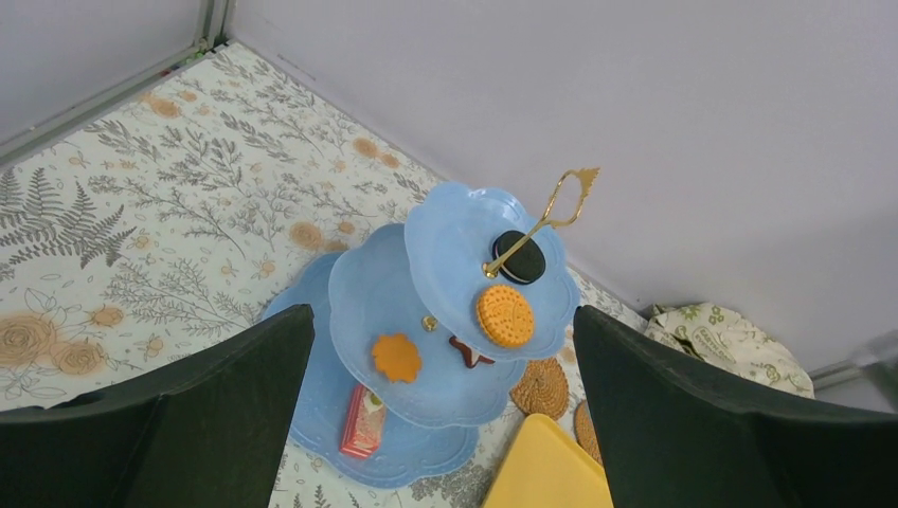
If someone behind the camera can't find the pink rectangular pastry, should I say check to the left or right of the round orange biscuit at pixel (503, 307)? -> left
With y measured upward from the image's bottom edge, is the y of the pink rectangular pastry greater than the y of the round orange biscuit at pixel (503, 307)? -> no
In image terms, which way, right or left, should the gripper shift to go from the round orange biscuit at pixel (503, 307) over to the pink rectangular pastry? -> left
